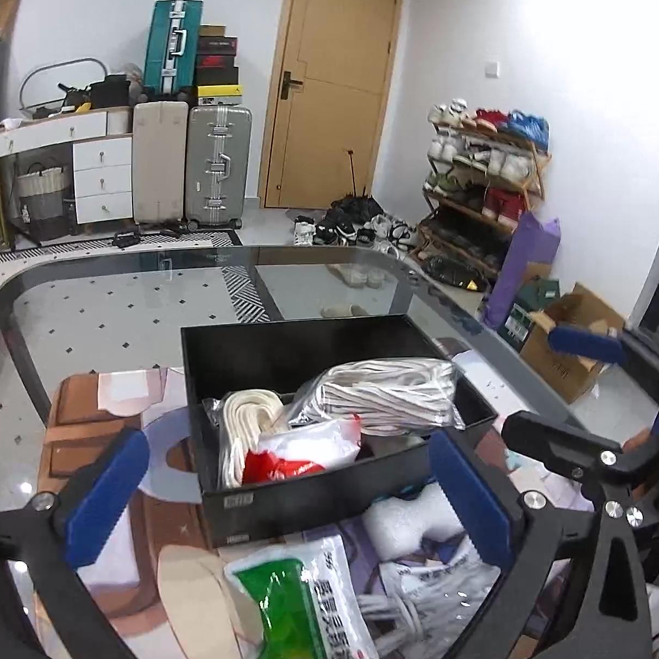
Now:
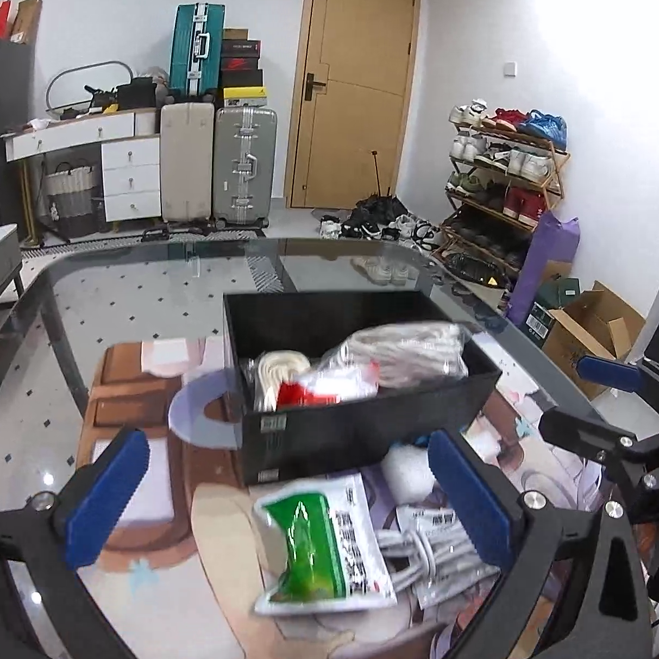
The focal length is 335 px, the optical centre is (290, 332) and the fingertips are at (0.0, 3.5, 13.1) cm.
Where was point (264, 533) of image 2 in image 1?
[237, 600]
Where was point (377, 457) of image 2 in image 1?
[358, 509]
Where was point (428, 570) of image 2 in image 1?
[415, 636]
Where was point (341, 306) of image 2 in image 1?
[316, 337]
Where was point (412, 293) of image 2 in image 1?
[395, 318]
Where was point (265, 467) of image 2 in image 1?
[235, 531]
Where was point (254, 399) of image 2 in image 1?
[220, 447]
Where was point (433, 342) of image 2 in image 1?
[423, 386]
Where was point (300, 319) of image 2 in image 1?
[270, 351]
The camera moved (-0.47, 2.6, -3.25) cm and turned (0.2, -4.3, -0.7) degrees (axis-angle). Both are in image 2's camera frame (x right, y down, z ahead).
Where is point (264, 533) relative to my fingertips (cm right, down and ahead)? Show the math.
Same point in image 1: (237, 600)
Lens distortion: too large to triangulate
Depth by eye ≈ 17.0 cm
Right of the camera ≈ -1.5 cm
Down from the camera ≈ 11.8 cm
From the fingertips = (right, down, depth) - fingertips = (-1.5, 11.8, 17.0) - (0.0, 3.5, 13.1) = (-1.5, 8.3, 3.9) cm
Between the fingers? no
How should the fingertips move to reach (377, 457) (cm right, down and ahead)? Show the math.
Same point in image 1: (358, 509)
Lens distortion: too large to triangulate
Depth by eye ≈ 21.1 cm
Right of the camera ≈ 6.0 cm
Down from the camera ≈ 8.5 cm
From the fingertips = (right, down, depth) - fingertips = (6.0, 8.5, 21.1) - (0.0, 3.5, 13.1) = (6.0, 5.0, 8.0) cm
Between the fingers? no
